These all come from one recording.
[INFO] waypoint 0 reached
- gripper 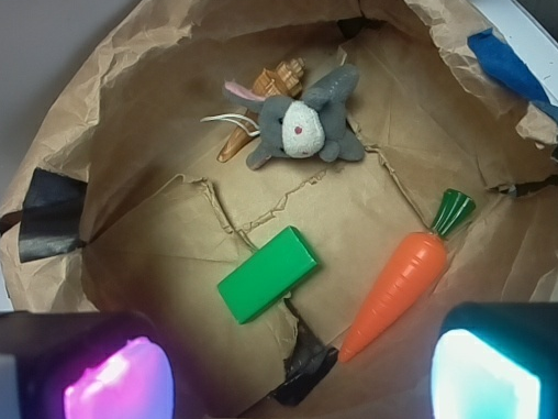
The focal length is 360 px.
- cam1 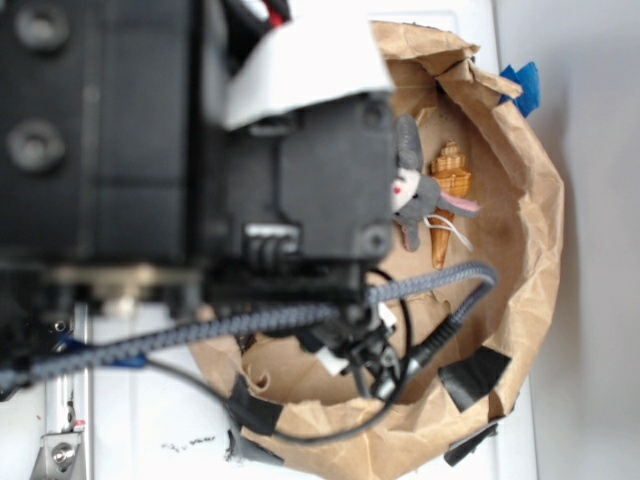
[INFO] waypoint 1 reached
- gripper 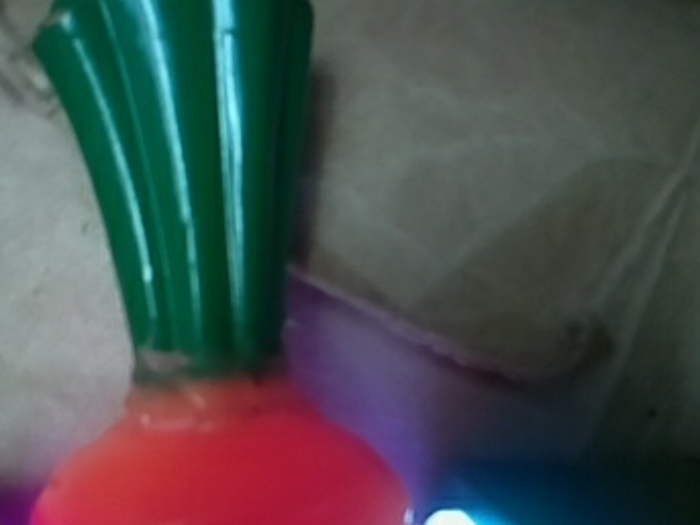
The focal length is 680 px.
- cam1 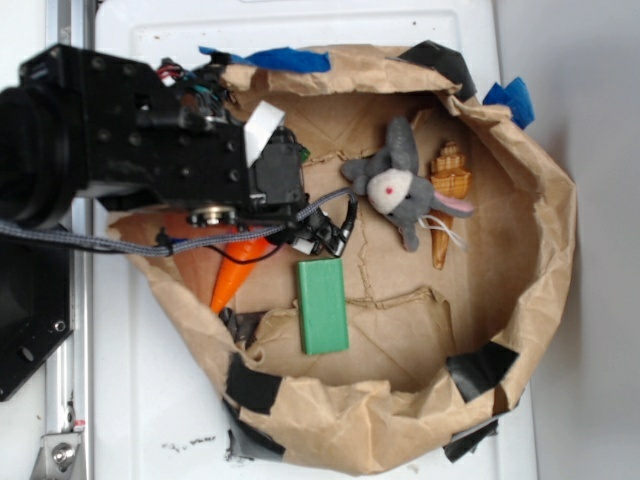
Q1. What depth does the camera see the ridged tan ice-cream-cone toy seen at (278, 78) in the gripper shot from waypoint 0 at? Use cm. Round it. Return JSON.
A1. {"value_cm": 23}

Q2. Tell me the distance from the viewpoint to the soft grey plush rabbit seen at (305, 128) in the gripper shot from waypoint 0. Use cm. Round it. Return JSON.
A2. {"value_cm": 20}

